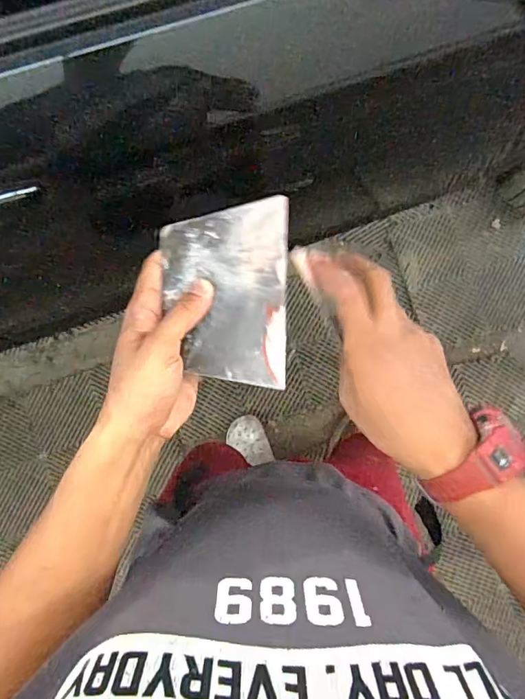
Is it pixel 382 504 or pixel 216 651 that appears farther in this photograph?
pixel 382 504

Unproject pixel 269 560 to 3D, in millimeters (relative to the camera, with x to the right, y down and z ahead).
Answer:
(5, 157, 361)

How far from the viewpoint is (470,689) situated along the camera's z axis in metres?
0.269

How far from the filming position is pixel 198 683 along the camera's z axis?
0.252 m

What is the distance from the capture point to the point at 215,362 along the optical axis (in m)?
0.371

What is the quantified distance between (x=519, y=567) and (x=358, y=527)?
13.0 cm

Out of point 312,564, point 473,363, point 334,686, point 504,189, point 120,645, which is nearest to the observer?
point 334,686

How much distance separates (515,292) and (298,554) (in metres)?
1.399

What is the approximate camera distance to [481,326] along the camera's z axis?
4.937ft

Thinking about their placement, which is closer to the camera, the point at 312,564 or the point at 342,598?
the point at 342,598

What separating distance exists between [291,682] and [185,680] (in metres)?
0.056

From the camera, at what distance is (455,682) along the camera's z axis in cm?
26.9

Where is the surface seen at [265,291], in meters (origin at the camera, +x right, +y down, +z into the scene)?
(0.002, -0.044, 0.371)

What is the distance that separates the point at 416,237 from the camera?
1.462m

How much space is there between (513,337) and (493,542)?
1295mm

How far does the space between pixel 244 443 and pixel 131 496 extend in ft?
3.564

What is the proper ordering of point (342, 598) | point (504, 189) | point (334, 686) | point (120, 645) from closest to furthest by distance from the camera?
1. point (334, 686)
2. point (120, 645)
3. point (342, 598)
4. point (504, 189)

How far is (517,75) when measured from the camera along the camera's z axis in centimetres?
113.4

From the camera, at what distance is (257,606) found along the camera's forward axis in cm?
31.4

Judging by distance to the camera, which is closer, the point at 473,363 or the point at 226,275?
the point at 226,275

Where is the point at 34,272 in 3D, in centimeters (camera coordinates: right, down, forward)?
(-52.9, -17.8, 112.8)

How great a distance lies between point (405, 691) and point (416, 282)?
4.473ft

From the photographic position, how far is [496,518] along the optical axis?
1.231 feet
